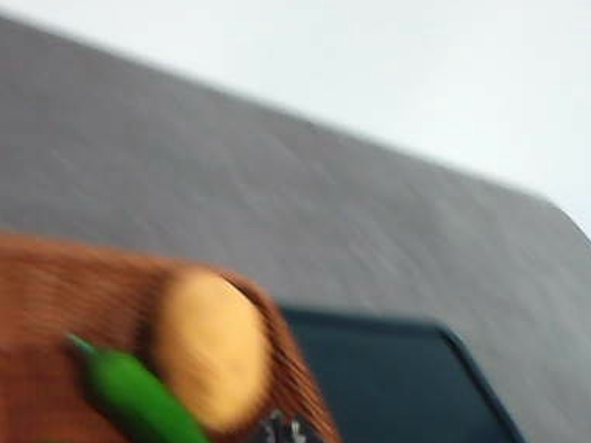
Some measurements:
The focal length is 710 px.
If the goal is to get the green pepper located at [139, 404] farther from the photo's vertical midline, should I tap its right or left side?
Answer: right
To slide the wicker basket located at [14, 292] toward the centre of the photo, which side of it should I push, left or right?
Answer: left
After exchanging the two side halves of this picture, would the right half contain the green pepper located at [139, 404]?
Answer: yes
